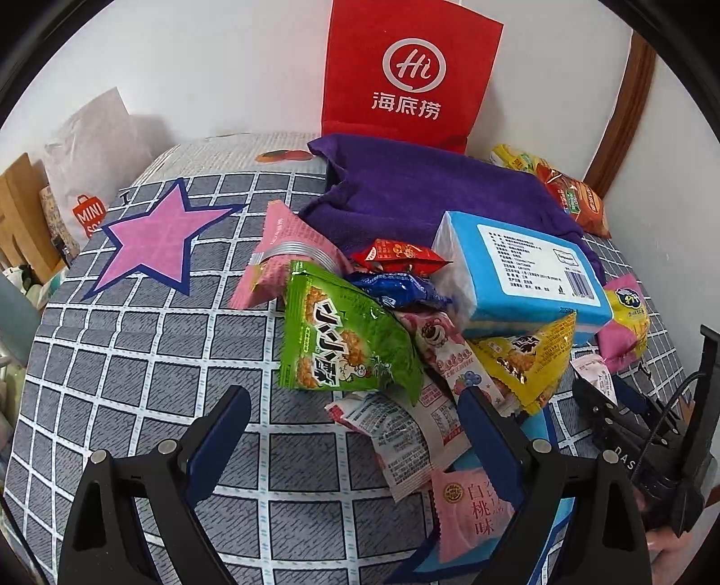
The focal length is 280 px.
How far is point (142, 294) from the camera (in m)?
0.18
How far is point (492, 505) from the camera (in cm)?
10.5
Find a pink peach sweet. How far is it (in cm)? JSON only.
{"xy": [472, 508], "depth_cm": 10.4}
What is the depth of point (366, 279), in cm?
16.4
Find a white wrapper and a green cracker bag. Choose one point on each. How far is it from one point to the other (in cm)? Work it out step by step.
White wrapper: at (396, 436), depth: about 12.4 cm
Green cracker bag: at (346, 332), depth: about 13.3 cm
Offset across the image: about 5.6 cm
Depth offset = 13.3 - 12.4 = 0.9 cm
Straight-line distance = sqrt(offset across the image^2 + depth offset^2) = sqrt(5.6^2 + 0.9^2) = 5.7 cm
